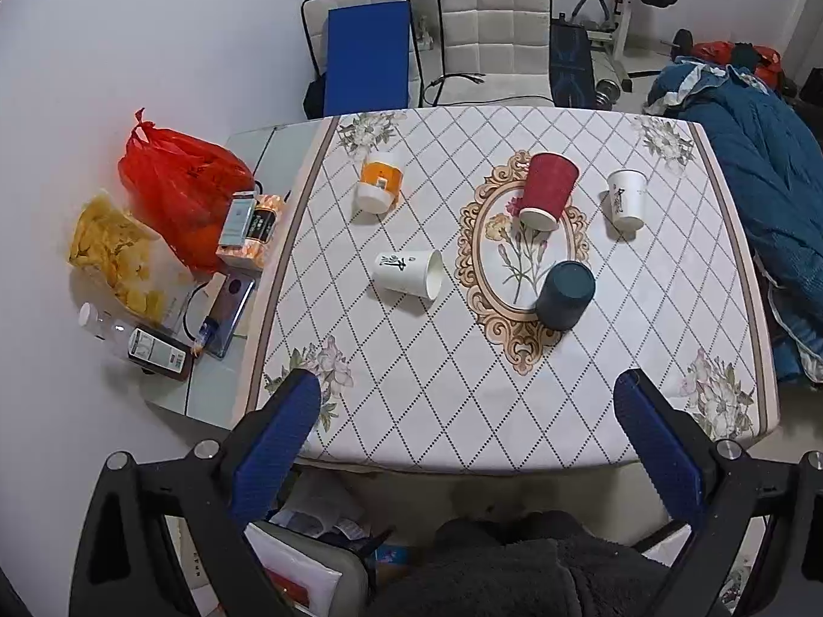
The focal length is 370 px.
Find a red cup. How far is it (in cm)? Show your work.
Location: (548, 190)
Endpoints: (531, 230), (559, 155)
Span in pixels = √((559 − 531)² + (230 − 155)²) = 80 px
Physical span ≈ 12.8 cm
Depth = focal length × physical span ÷ span in pixels = 370 × 12.8 ÷ 80 = 59.2 cm
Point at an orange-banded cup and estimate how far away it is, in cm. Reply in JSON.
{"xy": [379, 186], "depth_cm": 57.4}
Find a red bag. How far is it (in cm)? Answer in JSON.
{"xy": [181, 181], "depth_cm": 50.2}
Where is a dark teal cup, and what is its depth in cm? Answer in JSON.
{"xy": [565, 295], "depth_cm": 42.8}
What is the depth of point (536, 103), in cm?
116.8
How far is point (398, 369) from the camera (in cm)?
50.0
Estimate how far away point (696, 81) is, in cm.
131.7
